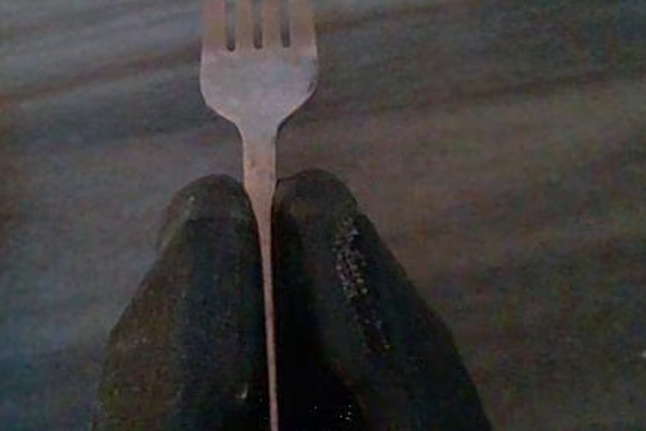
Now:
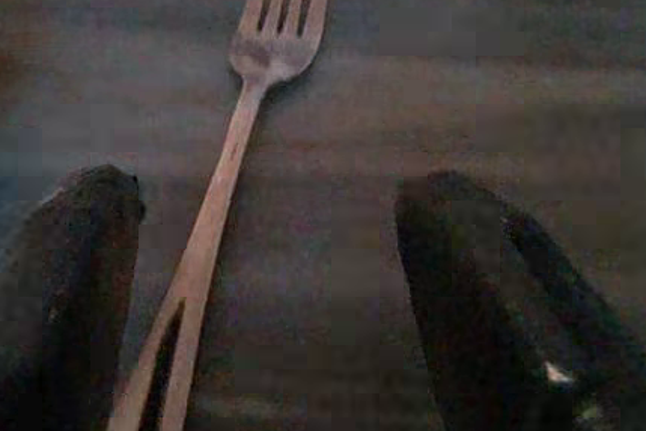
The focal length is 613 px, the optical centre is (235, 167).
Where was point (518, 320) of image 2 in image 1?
on the gripper
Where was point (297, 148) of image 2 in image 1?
hidden
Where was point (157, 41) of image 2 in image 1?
[153, 148]
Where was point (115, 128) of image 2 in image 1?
[122, 271]
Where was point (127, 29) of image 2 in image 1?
[116, 141]
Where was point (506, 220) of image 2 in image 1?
on the gripper
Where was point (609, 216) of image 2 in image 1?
out of view
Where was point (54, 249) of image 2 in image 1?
on the gripper
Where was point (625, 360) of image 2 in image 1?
on the gripper
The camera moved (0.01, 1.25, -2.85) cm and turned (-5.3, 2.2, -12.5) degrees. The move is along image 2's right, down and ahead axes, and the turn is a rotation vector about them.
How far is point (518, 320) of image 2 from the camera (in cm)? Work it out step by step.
Match in image 1: it moves with the camera, so can't triangulate
Estimated depth ≈ 6.3 cm
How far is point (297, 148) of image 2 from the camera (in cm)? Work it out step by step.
Match in image 1: hidden, so can't triangulate
Estimated depth ≈ 13.5 cm
